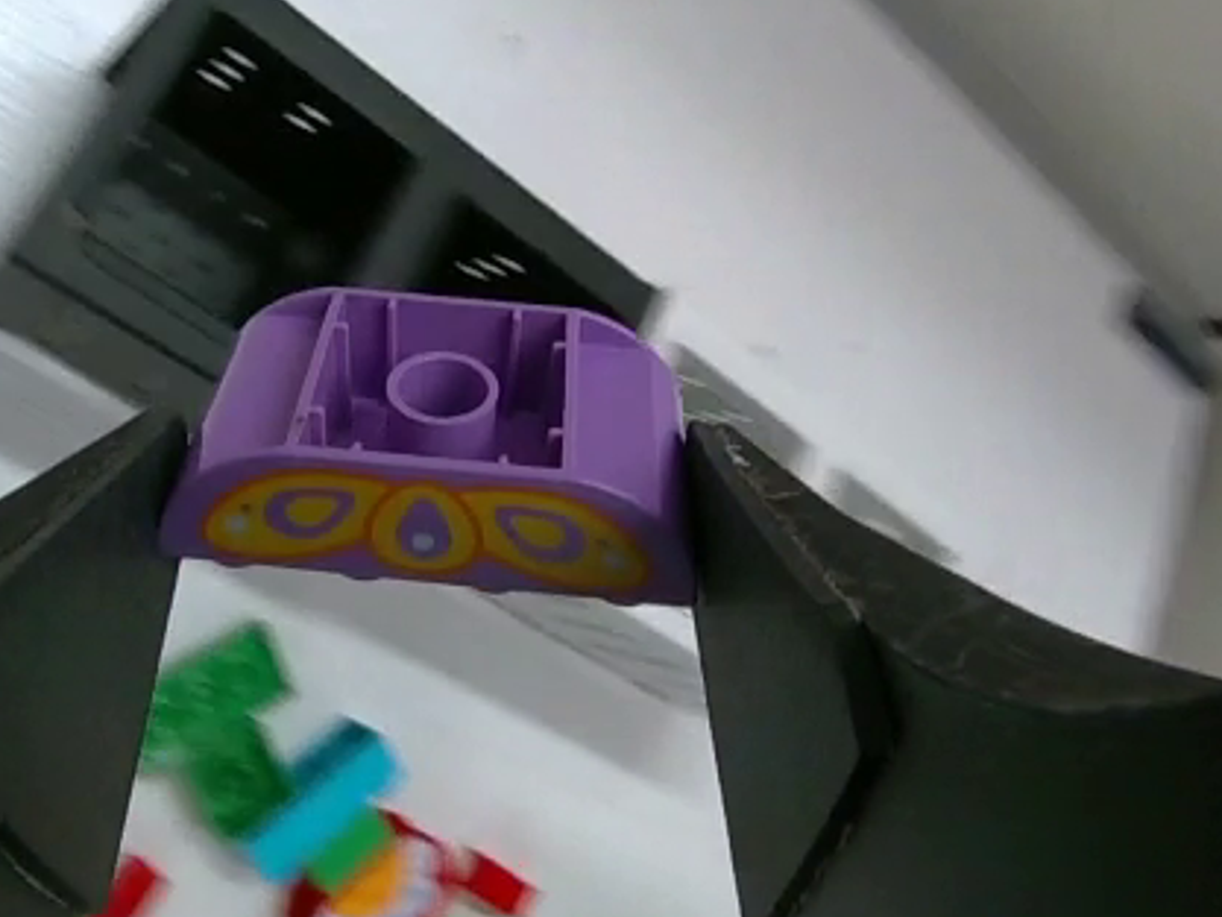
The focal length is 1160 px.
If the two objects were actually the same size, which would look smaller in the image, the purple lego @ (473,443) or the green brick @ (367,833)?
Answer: The green brick.
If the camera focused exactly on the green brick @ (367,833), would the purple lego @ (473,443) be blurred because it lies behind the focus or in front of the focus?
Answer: In front of the focus.
